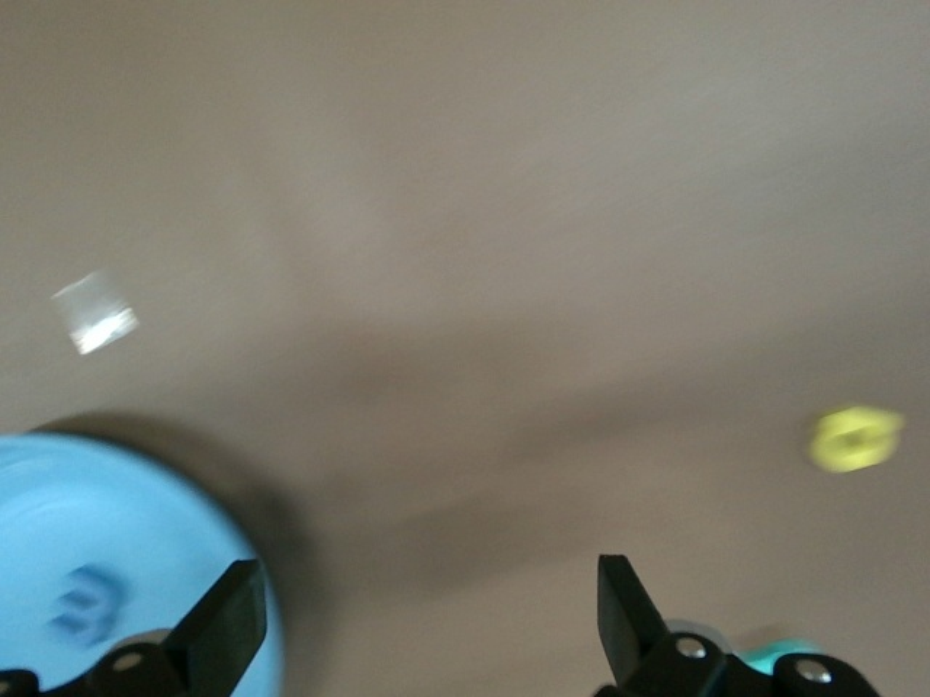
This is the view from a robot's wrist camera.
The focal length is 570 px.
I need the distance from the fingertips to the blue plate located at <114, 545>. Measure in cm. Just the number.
18.6
